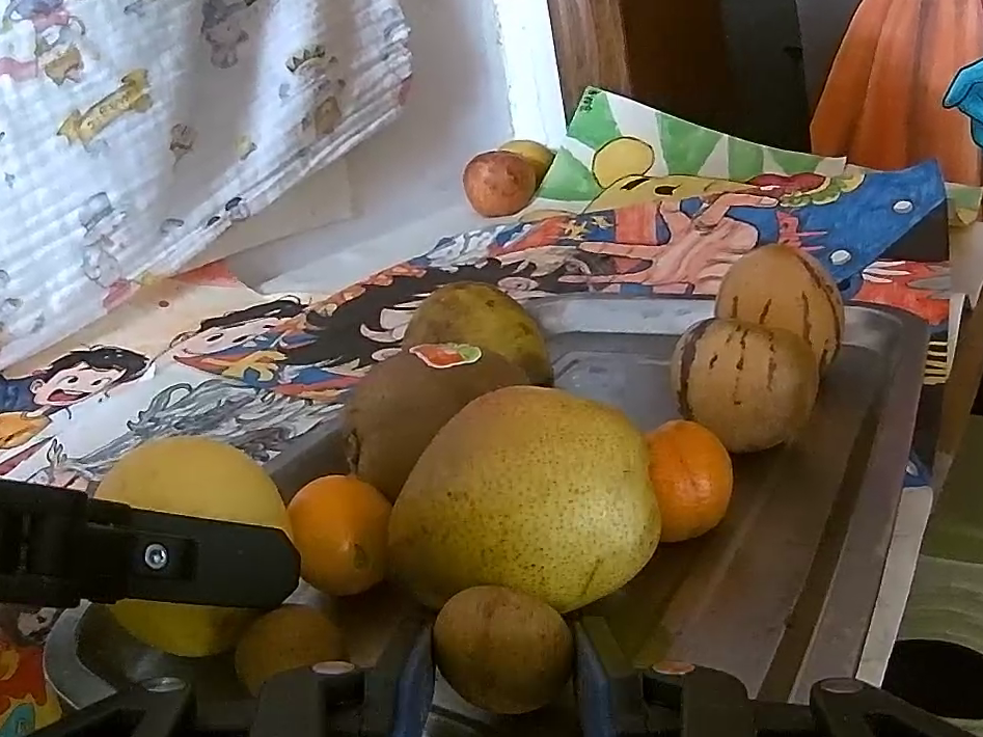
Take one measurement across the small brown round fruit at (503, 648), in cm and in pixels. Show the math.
Real size ≈ 2.4 cm
Opposite edges: (503, 585), (503, 715)
Apparent size = 715 - 585 = 130 px
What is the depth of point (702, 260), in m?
0.42
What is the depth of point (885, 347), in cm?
28.4
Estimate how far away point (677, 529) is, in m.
0.20
